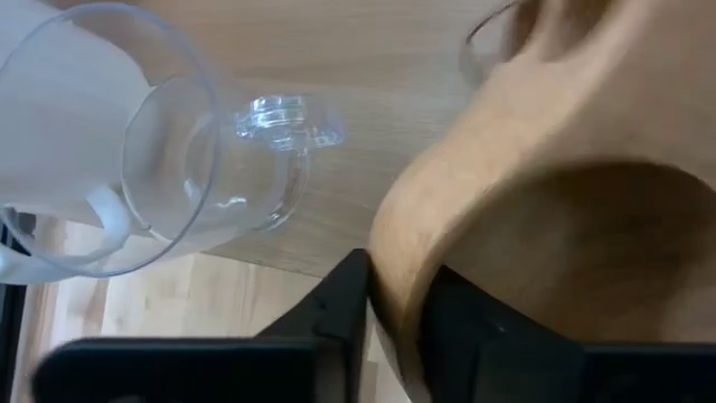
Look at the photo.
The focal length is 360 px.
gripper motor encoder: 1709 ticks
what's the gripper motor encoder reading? The gripper motor encoder reads 1709 ticks.
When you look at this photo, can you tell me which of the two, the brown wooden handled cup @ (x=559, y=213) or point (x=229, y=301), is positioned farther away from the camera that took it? point (x=229, y=301)
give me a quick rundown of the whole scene A wrist camera looks down at a light wood surface, with black gripper fingers at the bottom edge. A tan cup fills the right side, close to the camera and a bit blurry. On the left there's a clear, see-through cup with a white handled mug behind it.
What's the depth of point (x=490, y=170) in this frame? 3.1 in
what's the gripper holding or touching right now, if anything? It has the rim of a tan, wood-coloured cup between its black fingers.
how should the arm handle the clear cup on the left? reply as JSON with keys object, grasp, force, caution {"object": "clear cup", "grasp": "pinch the rim or side wall", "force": "gentle", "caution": "transparent, so depth readings may be unreliable; avoid bumping the white mug"}
